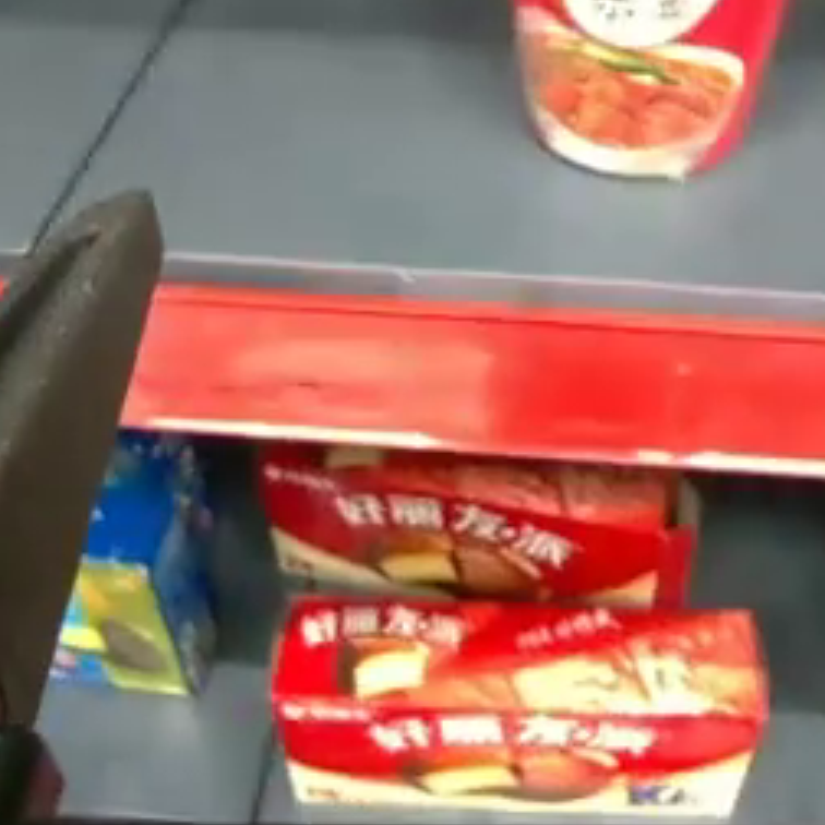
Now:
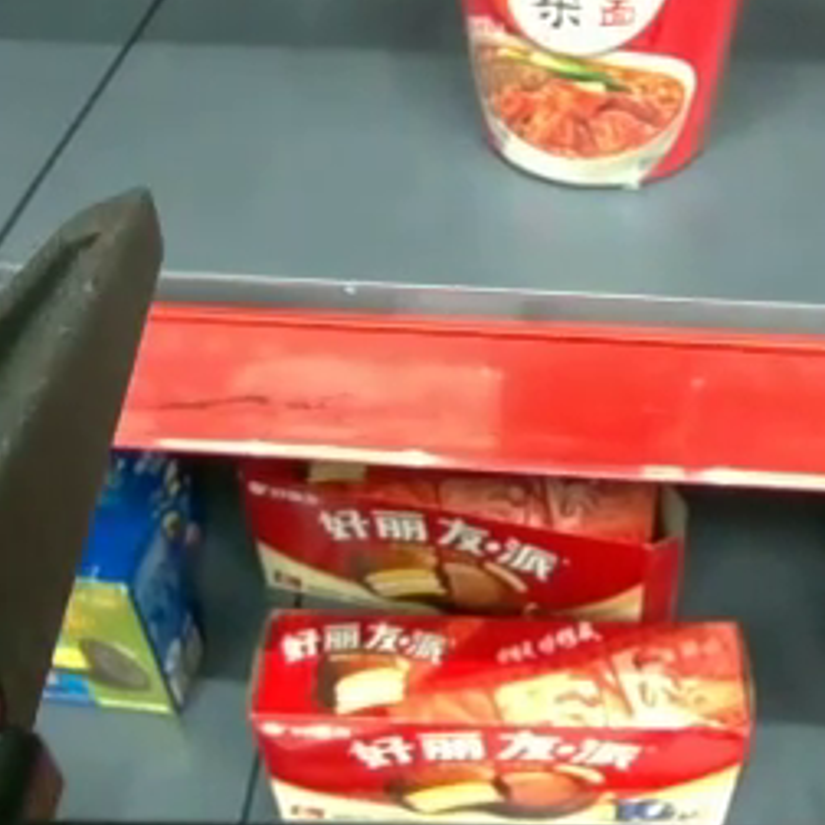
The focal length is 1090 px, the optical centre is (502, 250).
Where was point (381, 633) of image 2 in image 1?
[399, 617]
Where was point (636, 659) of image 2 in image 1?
[653, 646]
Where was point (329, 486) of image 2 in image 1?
[346, 471]
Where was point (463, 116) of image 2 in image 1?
[506, 106]
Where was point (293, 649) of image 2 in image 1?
[312, 633]
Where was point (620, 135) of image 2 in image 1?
[668, 127]
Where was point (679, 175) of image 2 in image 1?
[723, 167]
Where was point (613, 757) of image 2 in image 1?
[629, 742]
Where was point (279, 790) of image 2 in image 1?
[296, 772]
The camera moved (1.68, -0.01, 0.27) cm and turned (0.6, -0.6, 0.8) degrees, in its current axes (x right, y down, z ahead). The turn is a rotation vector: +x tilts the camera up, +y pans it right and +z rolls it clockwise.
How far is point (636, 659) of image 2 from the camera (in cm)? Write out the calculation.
In image 1: (653, 646)
Lens distortion: small
Corrected for the turn = (653, 646) rotated by (-0.6, 0.6, -0.8) degrees = (671, 657)
Parallax in x = 671 - 636 = 35 px
Pixels from centre = 671 - 502 = 169 px
Depth = (focal length * move right - pixels from centre * move ahead) / parallax = (1090 * 1.68 - 169 * 0.27) / 35 = (1831.2 - 45.63) / 35 = 1785.57 / 35 = 51.0 cm
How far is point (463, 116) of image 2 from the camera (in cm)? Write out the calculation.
In image 1: (506, 106)
Lens distortion: small
Corrected for the turn = (506, 106) rotated by (-0.6, 0.6, -0.8) degrees = (515, 117)
Parallax in x = 515 - 463 = 52 px
Pixels from centre = 515 - 502 = 13 px
Depth = (focal length * move right - pixels from centre * move ahead) / parallax = (1090 * 1.68 - 13 * 0.27) / 52 = (1831.2 - 3.51) / 52 = 1827.69 / 52 = 35.1 cm
